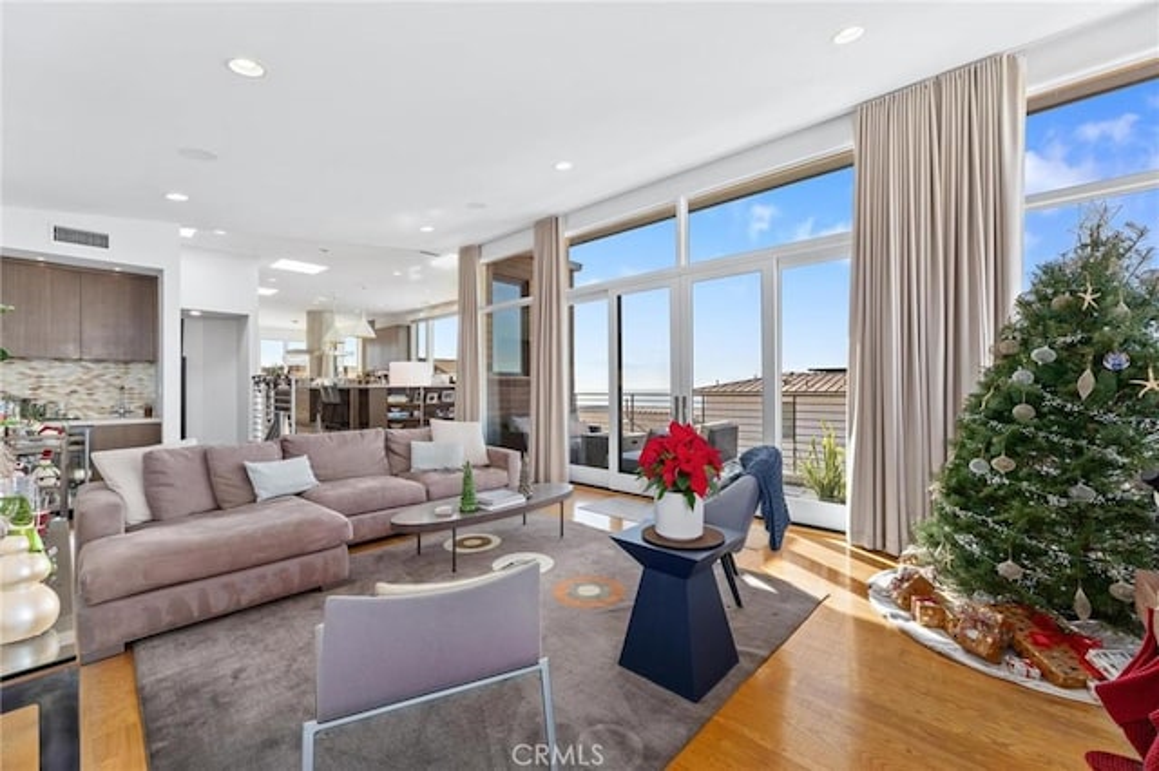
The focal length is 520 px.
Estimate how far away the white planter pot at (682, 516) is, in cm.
208.4
